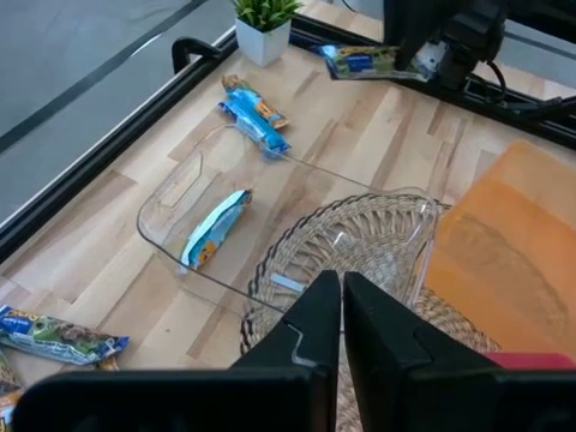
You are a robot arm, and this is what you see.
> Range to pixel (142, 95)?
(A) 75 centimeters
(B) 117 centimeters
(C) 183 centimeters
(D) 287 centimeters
(C)
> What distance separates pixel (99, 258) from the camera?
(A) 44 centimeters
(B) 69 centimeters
(A)
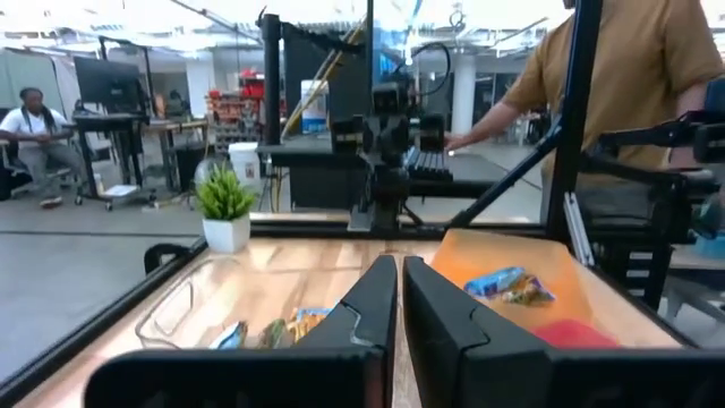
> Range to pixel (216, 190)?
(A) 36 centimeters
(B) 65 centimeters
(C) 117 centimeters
(B)
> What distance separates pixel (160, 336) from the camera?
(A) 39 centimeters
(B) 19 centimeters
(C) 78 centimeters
(A)
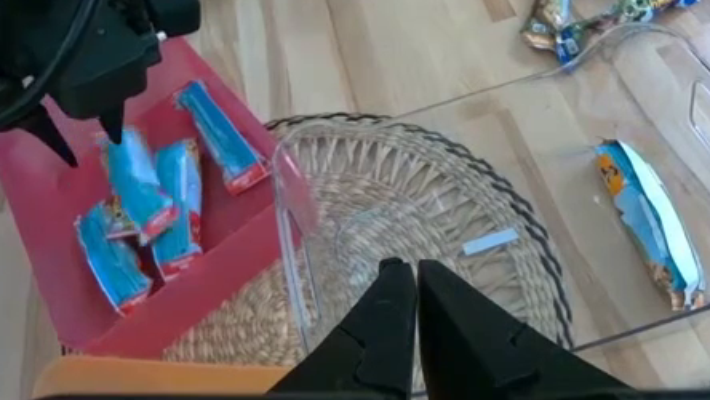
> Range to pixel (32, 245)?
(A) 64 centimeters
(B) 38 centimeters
(B)
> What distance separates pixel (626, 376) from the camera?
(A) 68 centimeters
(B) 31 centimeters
(B)
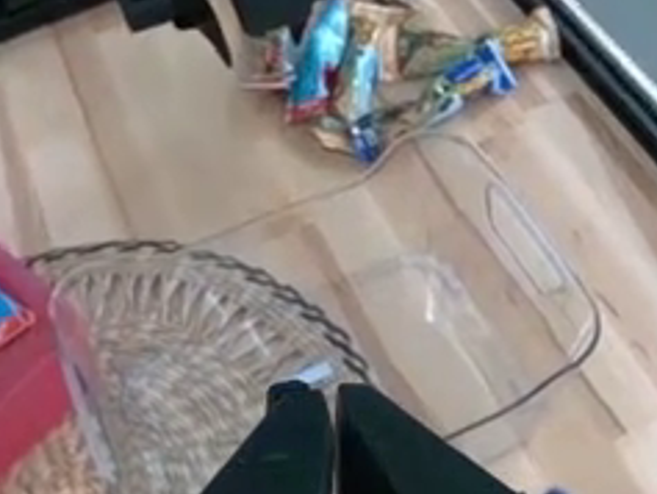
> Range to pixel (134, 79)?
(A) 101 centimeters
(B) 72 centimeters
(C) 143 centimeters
(B)
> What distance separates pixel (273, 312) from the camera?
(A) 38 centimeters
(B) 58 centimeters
(B)
